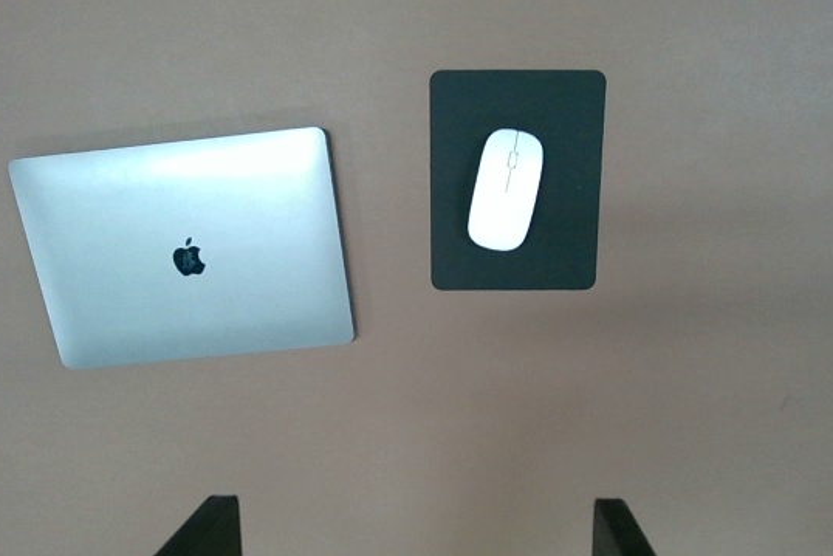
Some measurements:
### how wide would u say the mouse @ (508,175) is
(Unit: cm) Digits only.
5.6

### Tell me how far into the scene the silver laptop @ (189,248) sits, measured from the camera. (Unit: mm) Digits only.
583

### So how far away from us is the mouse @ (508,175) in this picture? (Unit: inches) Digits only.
21.8

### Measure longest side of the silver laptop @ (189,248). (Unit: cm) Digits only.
30.5

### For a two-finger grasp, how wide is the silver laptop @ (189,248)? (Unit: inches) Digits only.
8.4

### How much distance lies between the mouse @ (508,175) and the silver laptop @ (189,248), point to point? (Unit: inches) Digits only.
12.4

